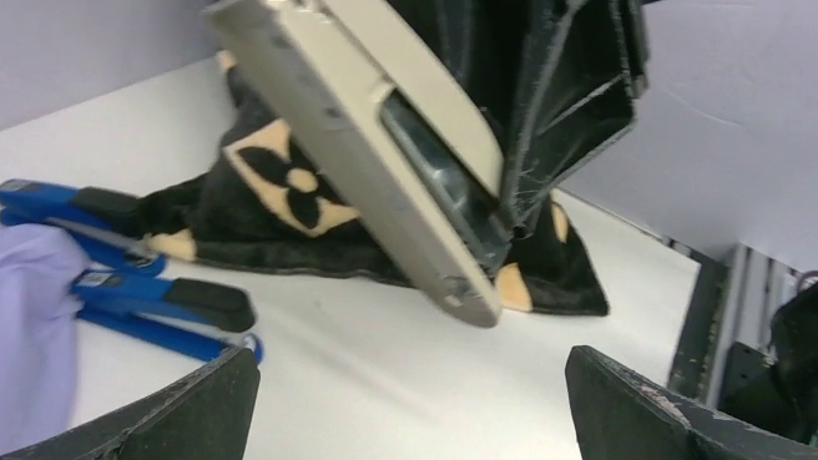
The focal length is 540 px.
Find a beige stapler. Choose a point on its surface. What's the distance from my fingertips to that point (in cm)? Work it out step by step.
Where the fingertips would meet: pixel (411, 358), depth ≈ 14.9 cm
Beige stapler: pixel (338, 65), depth ≈ 15.5 cm
Forward = object depth - fingertip depth = 15.5 - 14.9 = 0.6 cm
Right of the fingertips ≈ -2.1 cm
Down from the fingertips ≈ -8.4 cm
Total distance = sqrt(forward^2 + right^2 + down^2) = sqrt(0.6^2 + (-2.1)^2 + (-8.4)^2) = 8.7 cm
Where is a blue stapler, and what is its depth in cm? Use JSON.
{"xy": [191, 314], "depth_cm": 39.2}
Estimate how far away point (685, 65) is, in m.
0.64
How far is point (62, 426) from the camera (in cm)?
36.1
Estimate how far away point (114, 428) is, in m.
0.09
